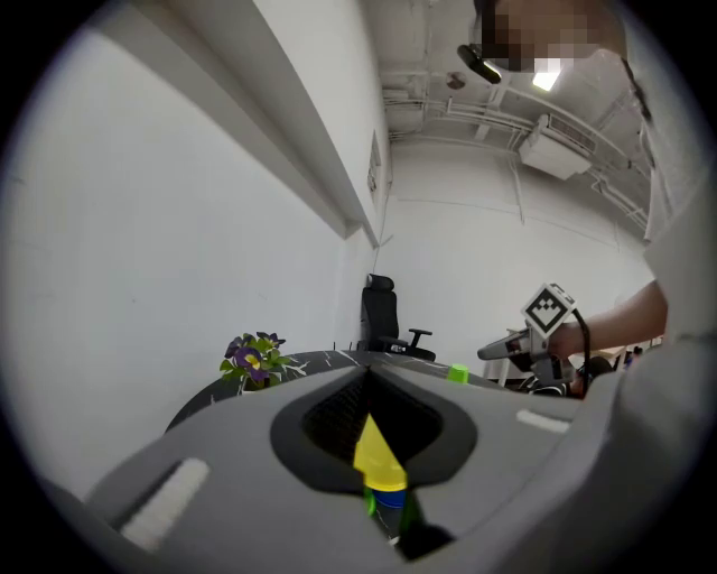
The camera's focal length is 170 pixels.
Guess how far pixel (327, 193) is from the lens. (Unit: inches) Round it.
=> I'd say 33 in.
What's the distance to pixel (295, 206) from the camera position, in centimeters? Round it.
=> Roughly 61 cm.
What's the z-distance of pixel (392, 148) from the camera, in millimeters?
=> Close to 1909 mm.
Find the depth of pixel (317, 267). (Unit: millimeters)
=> I'd estimate 871 mm.
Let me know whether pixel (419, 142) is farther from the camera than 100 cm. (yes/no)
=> Yes
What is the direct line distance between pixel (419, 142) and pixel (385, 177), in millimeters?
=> I get 891 mm.
